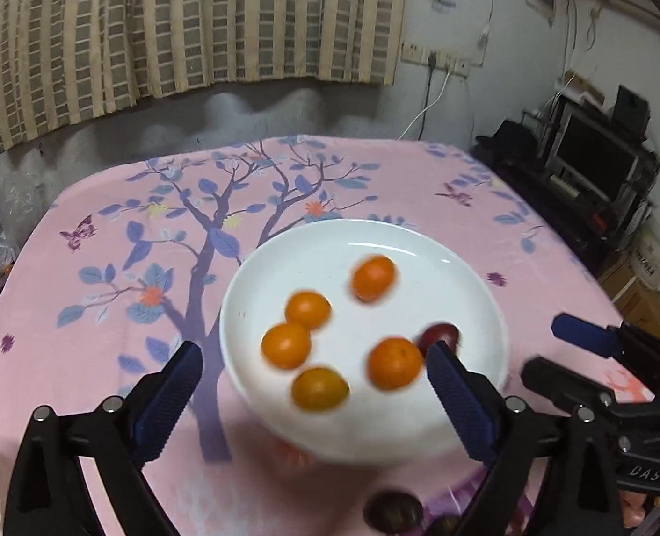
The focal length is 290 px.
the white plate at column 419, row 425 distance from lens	19 cm
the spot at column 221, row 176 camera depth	41 cm
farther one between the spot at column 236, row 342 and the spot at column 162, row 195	the spot at column 162, row 195
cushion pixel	not in view
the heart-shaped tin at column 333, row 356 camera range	no heart-shaped tin visible
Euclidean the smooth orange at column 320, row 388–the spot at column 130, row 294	22 cm
